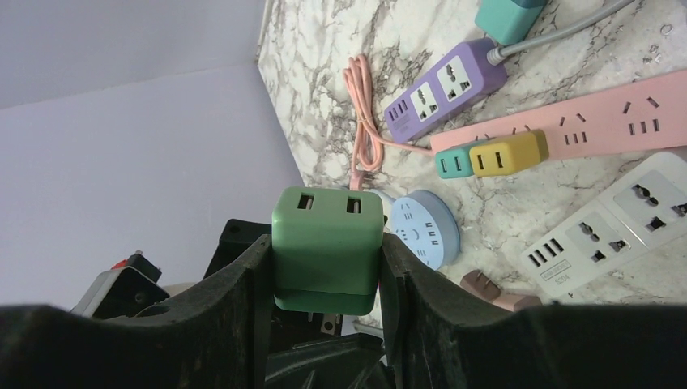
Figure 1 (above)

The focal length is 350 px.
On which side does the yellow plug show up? Right.
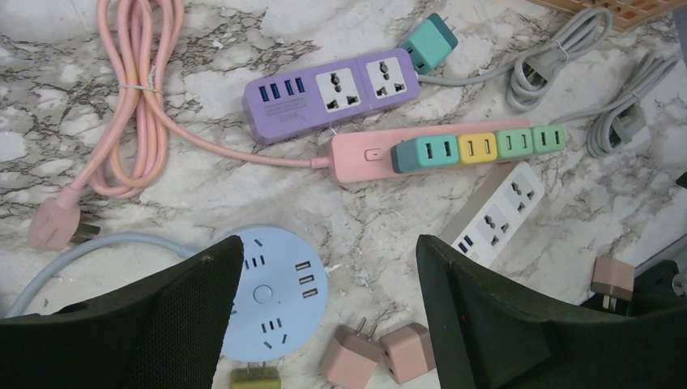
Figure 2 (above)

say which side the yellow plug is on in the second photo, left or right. Right.
